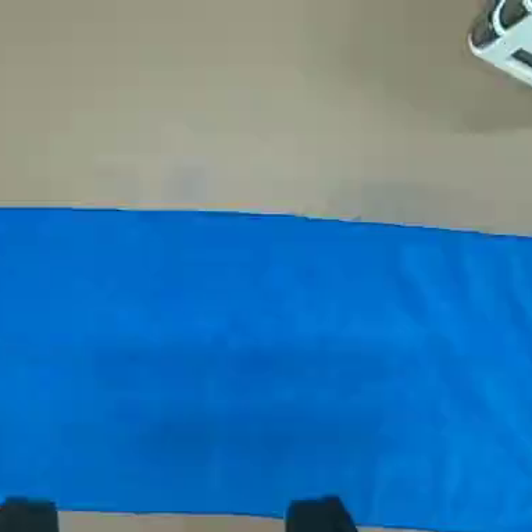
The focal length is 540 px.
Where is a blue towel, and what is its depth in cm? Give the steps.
Pixel: (195, 361)
Endpoints: (255, 515), (274, 215)
Span in pixels = √((274 - 255)² + (515 - 215)²) = 301 px
Real span ≈ 34.1 cm
Distance from the camera = focal length × real span / span in pixels = 540 × 34.1 / 301 = 61.2 cm
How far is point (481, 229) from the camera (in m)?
0.57
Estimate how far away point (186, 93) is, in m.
0.56
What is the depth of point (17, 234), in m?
0.58
